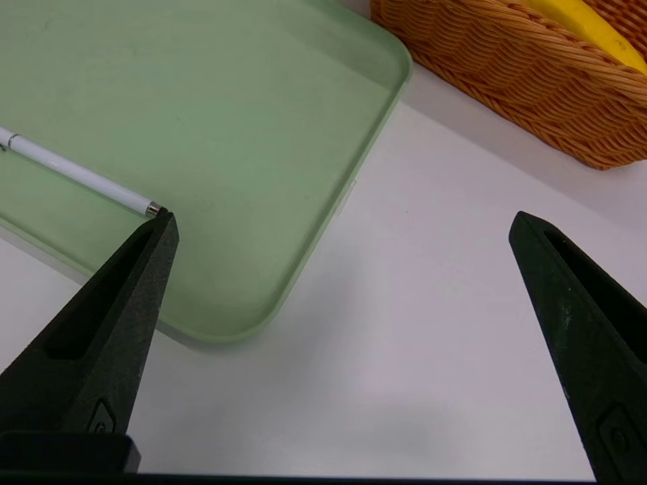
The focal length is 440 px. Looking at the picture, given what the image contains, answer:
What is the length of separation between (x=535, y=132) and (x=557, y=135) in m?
0.015

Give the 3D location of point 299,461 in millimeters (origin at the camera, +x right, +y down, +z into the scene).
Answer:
(-12, 105, 207)

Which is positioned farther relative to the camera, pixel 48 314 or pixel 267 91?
pixel 267 91

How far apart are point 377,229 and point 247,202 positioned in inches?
3.19

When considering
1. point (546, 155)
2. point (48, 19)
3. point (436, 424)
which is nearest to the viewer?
point (436, 424)

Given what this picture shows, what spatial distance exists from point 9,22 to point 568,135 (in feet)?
1.270

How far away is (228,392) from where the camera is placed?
0.212m

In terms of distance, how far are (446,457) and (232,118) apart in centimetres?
23.1

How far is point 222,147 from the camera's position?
0.874ft

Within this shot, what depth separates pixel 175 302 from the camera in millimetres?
221

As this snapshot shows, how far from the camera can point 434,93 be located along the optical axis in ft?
1.108

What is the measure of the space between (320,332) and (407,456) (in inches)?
2.98

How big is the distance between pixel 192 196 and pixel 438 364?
168 millimetres

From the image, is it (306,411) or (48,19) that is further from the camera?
(48,19)

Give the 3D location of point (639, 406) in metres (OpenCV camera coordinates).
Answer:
(0.049, 0.025, 0.069)

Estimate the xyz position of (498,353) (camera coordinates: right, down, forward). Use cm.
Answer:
(10.2, 6.5, 25.9)

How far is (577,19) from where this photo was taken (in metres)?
0.337

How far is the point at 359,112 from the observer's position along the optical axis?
12.08 inches

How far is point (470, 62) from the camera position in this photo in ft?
1.049

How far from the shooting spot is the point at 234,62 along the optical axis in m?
0.297

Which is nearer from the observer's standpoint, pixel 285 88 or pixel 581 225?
pixel 285 88

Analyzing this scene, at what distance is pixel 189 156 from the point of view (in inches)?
10.17

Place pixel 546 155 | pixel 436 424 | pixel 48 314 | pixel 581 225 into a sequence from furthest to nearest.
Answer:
pixel 546 155
pixel 581 225
pixel 436 424
pixel 48 314
